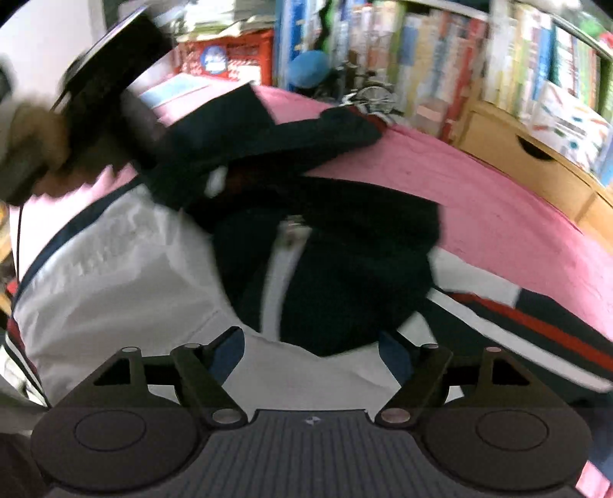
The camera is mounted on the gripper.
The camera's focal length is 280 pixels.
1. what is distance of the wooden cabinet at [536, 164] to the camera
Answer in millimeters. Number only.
327
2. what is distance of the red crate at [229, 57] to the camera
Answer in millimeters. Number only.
494
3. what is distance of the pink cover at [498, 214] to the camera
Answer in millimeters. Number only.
315
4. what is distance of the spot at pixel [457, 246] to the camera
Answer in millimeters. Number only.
281
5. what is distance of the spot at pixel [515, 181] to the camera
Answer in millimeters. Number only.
363
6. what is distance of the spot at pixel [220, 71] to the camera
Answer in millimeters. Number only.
535
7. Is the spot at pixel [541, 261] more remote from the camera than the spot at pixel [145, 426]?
yes
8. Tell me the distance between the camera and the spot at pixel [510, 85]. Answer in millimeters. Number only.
324
